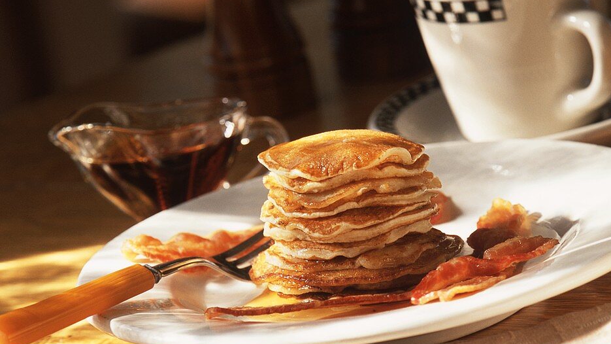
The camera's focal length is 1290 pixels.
What is the true length of the maple syrup in pitcher seen at (x=160, y=148), not its size in pixels? Answer: About 12.9 centimetres.
how long the golden brown pancake seen at (x=351, y=275) is? Answer: About 8.7 centimetres.
How much length does the top pancake seen at (x=338, y=154) have? Answer: About 6.8 centimetres.
